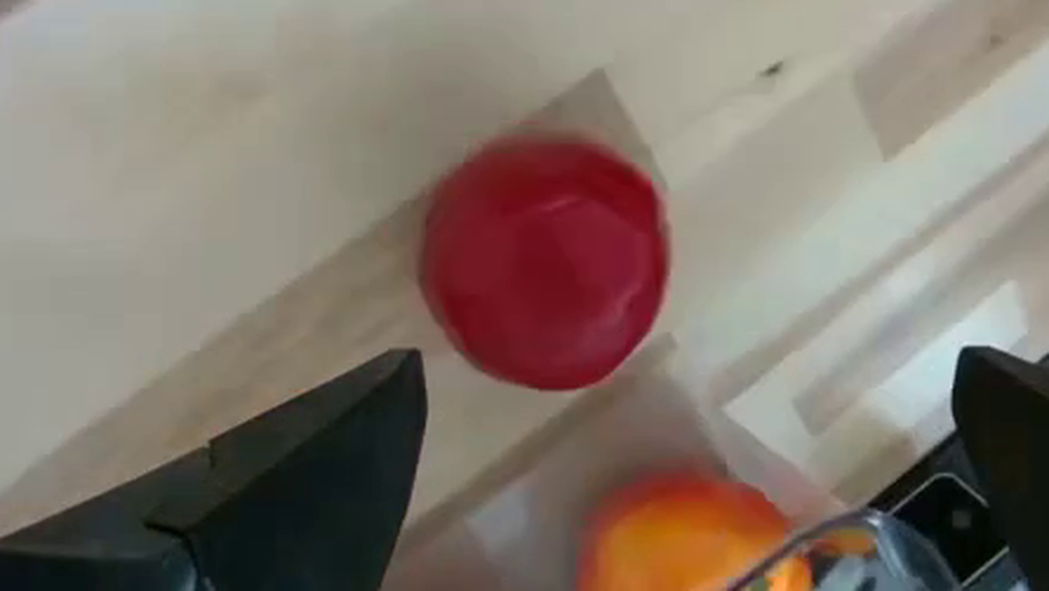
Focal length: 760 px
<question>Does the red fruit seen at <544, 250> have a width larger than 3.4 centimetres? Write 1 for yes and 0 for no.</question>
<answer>1</answer>
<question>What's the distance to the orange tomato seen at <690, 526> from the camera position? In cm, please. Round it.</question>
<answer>That's 24 centimetres.</answer>
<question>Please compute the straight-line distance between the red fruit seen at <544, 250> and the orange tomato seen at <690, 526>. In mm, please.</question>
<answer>The distance is about 111 millimetres.</answer>
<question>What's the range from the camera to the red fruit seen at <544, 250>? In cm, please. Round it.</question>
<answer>The depth is 18 centimetres.</answer>
